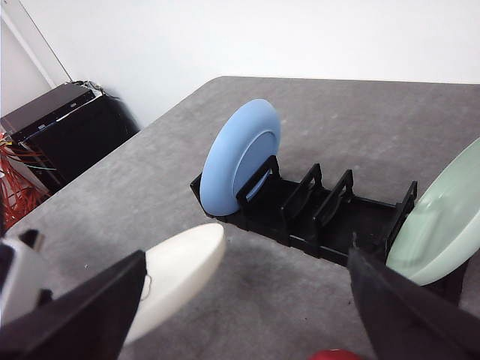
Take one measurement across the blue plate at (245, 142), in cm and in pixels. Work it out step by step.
Actual size ≈ 18.3 cm
Edge pixels: (203, 208), (272, 106)
Size in pixels = √((272 − 203)² + (208 − 106)²) = 123 px
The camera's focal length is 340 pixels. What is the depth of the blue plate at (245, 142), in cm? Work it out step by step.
Depth = focal length × actual size ÷ size in pixels = 340 × 18.3 ÷ 123 = 50.6 cm
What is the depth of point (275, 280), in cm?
47.2
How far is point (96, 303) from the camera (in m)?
0.089
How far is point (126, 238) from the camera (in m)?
0.643
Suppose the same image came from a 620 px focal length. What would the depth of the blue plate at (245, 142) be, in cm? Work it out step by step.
Depth = focal length × actual size ÷ size in pixels = 620 × 18.3 ÷ 123 = 92.2 cm
